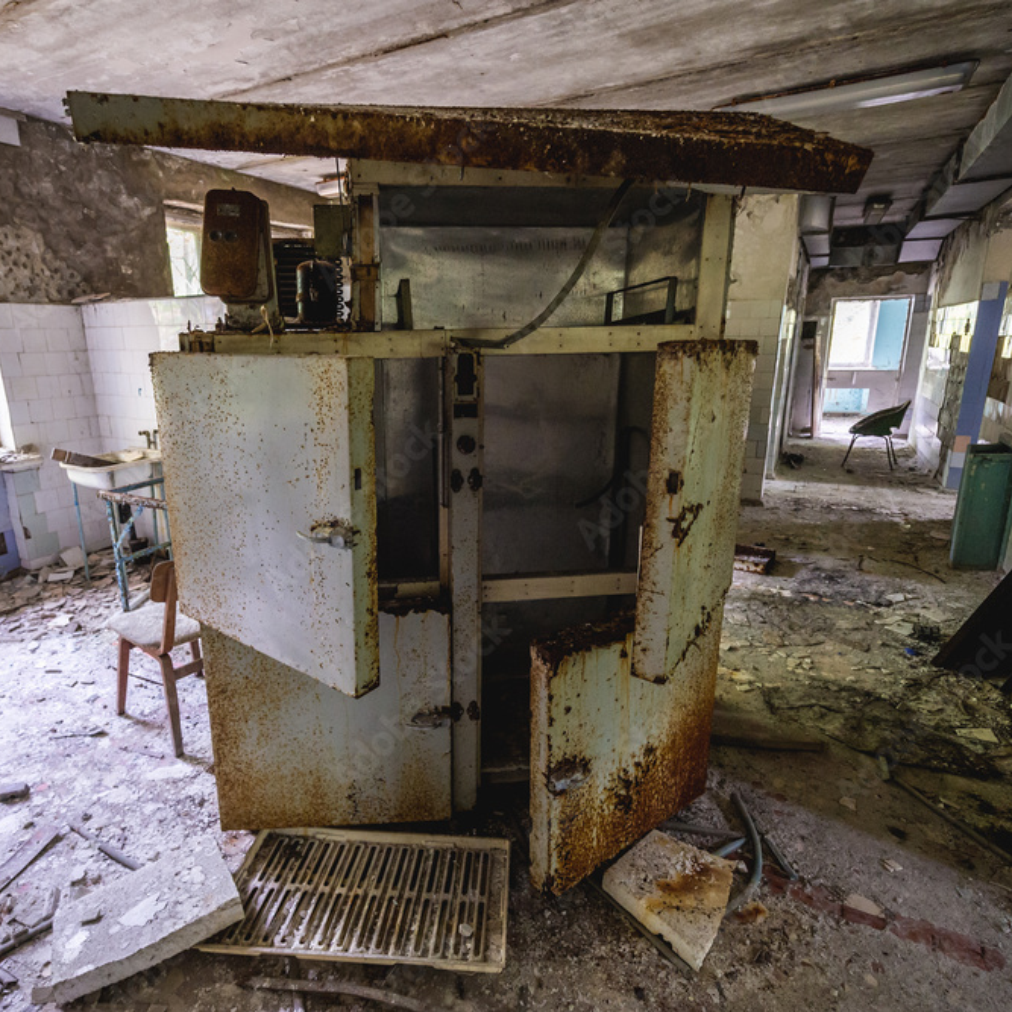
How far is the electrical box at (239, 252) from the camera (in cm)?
184.0
